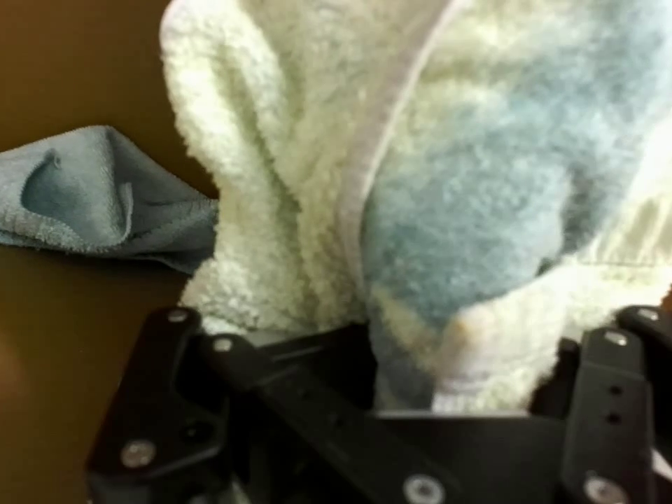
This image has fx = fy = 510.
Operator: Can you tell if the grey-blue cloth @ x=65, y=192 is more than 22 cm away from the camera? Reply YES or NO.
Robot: YES
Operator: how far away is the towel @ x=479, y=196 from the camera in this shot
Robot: approx. 10.6 cm
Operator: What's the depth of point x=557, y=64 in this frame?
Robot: approx. 10.4 cm
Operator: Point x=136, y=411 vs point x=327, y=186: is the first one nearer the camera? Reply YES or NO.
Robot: YES
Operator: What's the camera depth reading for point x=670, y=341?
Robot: approx. 11.4 cm
